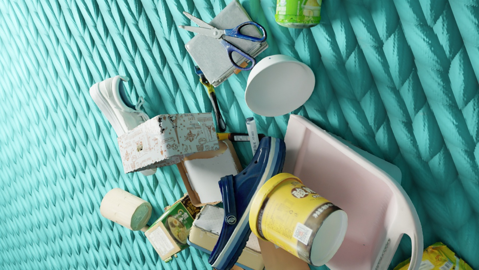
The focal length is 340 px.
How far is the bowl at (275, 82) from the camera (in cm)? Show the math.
Edges: (246, 85), (314, 85)
Physical size across the line of sight ≈ 11.4 cm
Size in the image = 314 - 246 = 68 px
Distance = focal length · physical size / size in the image = 340 · 11.4 / 68 = 57.0 cm
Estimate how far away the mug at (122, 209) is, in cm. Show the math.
Edges: (103, 198), (148, 220)
Physical size across the line of sight ≈ 13.4 cm
Size in the image = √((148 - 103)² + (220 - 198)²) = 50 px
Distance = focal length · physical size / size in the image = 340 · 13.4 / 50 = 91.1 cm
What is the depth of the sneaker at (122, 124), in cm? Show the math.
Edges: (95, 83), (154, 173)
Physical size across the line of sight ≈ 24.8 cm
Size in the image = √((154 - 95)² + (173 - 83)²) = 108 px
Distance = focal length · physical size / size in the image = 340 · 24.8 / 108 = 78.1 cm
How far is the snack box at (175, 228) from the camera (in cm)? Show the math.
Edges: (154, 248), (199, 207)
Physical size across the line of sight ≈ 14.2 cm
Size in the image = √((199 - 154)² + (248 - 207)²) = 61 px
Distance = focal length · physical size / size in the image = 340 · 14.2 / 61 = 79.1 cm
